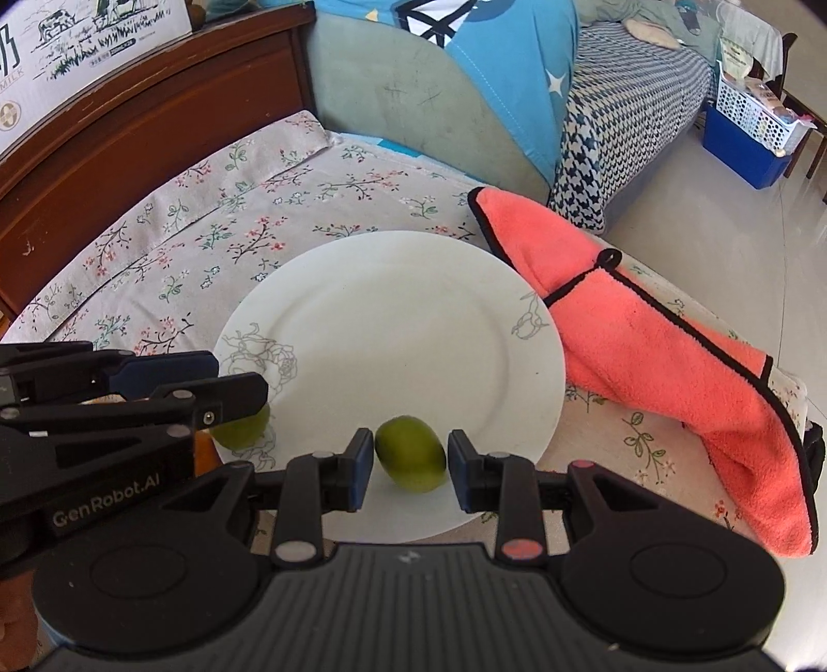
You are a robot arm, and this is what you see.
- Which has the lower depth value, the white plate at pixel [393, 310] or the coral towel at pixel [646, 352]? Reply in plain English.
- The coral towel sits closer.
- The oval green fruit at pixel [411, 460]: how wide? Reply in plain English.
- It measures about 23 mm.
